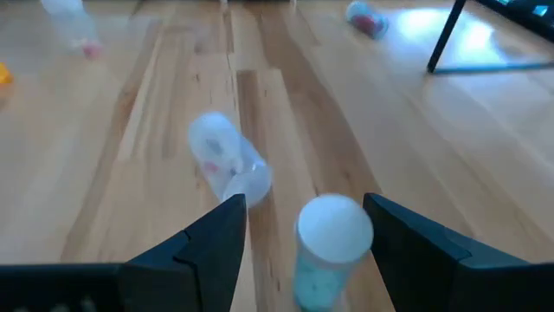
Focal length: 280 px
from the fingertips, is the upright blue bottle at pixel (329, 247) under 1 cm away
no

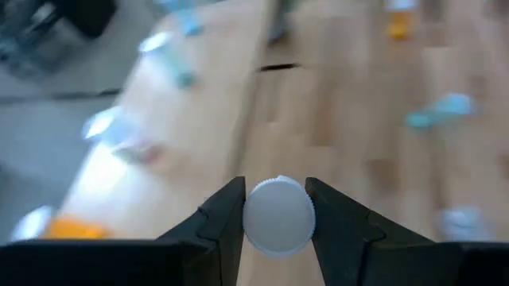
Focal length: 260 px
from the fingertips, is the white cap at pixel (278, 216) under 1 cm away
no

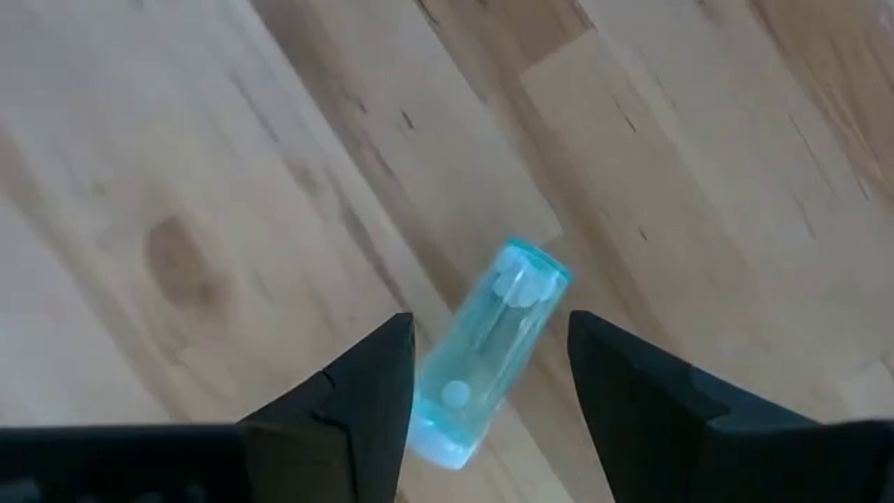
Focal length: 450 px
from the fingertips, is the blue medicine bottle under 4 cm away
yes

